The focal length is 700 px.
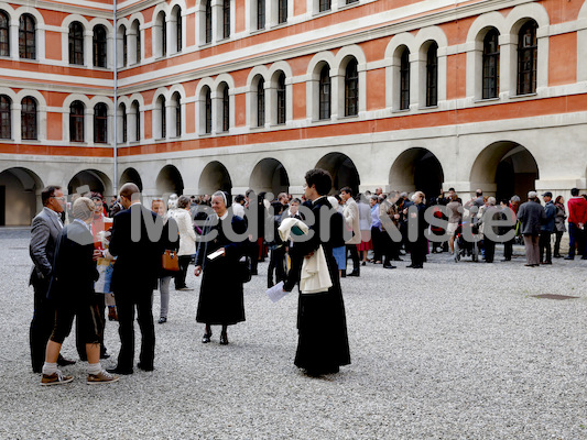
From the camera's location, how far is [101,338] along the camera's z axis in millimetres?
6729

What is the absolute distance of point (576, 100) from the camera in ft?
64.7

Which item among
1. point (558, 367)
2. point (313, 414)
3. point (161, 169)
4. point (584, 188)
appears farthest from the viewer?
point (161, 169)

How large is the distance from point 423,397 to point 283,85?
24205 millimetres

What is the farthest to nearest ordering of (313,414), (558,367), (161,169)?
(161,169) → (558,367) → (313,414)

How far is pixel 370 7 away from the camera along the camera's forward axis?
24752 millimetres

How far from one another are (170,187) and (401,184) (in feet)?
49.3

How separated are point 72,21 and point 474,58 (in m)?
23.1

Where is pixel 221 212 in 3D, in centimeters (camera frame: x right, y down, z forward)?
(-85, -9, 839)

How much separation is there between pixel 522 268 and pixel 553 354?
9.11 metres

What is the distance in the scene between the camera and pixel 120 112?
37.9m

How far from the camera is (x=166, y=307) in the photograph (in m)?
9.65

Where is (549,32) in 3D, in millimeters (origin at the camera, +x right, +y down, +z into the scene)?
(7279, -5350, 20165)

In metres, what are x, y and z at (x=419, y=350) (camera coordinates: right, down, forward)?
(1.39, 1.44, 7.81)

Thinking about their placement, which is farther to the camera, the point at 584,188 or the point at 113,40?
the point at 113,40

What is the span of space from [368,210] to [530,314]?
24.5ft

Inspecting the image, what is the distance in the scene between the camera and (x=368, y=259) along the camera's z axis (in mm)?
19416

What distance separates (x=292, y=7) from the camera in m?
27.7

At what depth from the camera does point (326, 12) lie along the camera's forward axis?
2622 cm

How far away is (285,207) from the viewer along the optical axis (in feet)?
59.5

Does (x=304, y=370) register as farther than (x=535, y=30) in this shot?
No

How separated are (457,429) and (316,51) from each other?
23.0 m

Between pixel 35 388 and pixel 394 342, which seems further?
pixel 394 342
